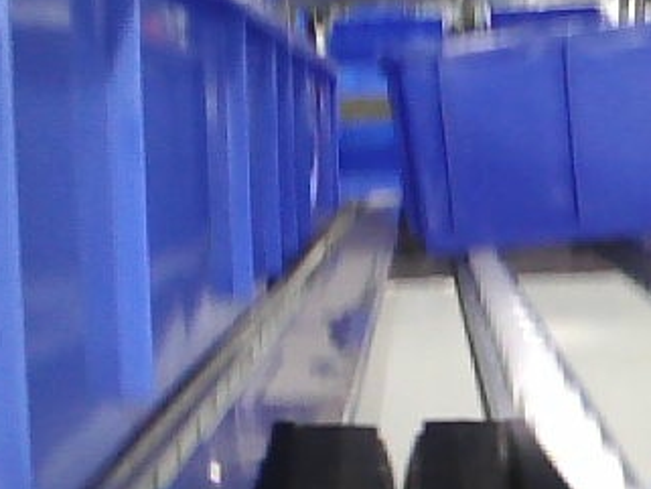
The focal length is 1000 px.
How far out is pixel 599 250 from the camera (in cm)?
84.3

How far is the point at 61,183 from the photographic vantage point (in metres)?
0.28

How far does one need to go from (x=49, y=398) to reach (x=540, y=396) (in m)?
0.18

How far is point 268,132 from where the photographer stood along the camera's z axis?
62.5cm

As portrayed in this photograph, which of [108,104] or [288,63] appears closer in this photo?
[108,104]

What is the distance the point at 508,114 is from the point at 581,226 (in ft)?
0.35

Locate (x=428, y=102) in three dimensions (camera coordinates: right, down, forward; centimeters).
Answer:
(8.0, -11.1, 77.7)

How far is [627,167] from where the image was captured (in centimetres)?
77.6

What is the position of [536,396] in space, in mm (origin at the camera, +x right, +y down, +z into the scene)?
(76, 55, 359)

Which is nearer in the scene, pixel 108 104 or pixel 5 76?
pixel 5 76

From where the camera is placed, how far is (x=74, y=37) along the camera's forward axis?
0.28m

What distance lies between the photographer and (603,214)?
2.576ft

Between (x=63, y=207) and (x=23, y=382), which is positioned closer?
(x=23, y=382)

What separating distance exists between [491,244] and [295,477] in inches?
27.55

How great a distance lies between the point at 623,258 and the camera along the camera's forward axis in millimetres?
808

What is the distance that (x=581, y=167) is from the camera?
77.8 centimetres

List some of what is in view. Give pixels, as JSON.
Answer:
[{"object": "shelf", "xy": [597, 372]}]
